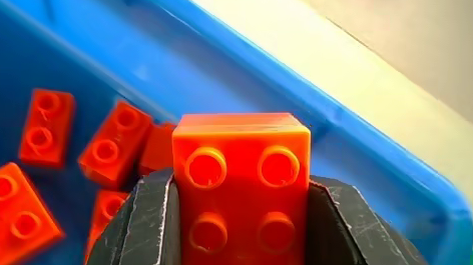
Operator: What would a ruler say the orange brick located at [49, 119] is, lengthwise (millimeters)? Answer in JSON.
Robot: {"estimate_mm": 32}
Operator: What's the camera's distance to the orange brick located at [49, 119] (millimeters)? Answer in JSON.
Robot: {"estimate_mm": 162}
